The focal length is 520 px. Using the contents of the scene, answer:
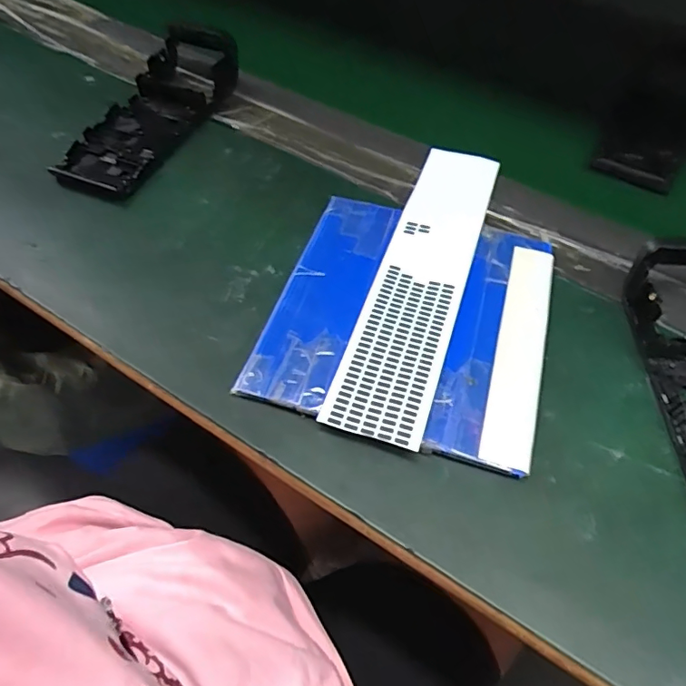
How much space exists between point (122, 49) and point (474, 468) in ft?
1.901

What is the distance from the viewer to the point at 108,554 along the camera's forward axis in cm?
35.1

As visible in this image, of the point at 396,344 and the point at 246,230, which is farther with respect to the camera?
the point at 246,230

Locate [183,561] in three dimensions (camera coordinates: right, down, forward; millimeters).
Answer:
(-111, 152, 359)

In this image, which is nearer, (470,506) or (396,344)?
(470,506)

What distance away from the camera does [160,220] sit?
0.432 metres

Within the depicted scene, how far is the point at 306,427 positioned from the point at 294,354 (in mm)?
54

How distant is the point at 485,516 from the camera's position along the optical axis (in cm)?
30.9

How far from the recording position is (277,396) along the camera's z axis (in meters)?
0.340

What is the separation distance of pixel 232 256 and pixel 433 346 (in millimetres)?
176

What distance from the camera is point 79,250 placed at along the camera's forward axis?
1.354 feet

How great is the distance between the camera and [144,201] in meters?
0.439

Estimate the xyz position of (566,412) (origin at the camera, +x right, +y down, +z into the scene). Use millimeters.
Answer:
(149, 46, 344)

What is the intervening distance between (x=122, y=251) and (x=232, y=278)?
3.63 inches

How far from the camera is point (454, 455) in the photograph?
320mm

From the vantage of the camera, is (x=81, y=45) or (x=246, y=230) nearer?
(x=246, y=230)

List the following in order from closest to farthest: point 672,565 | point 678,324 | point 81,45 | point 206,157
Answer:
point 672,565, point 678,324, point 206,157, point 81,45

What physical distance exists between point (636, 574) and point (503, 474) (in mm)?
87

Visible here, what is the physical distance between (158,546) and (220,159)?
0.335m

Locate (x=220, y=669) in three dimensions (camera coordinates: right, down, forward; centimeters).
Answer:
(-7.4, 19.7, 31.3)

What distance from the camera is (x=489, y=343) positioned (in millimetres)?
366

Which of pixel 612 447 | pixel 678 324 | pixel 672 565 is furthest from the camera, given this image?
pixel 678 324

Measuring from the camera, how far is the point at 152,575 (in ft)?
1.130
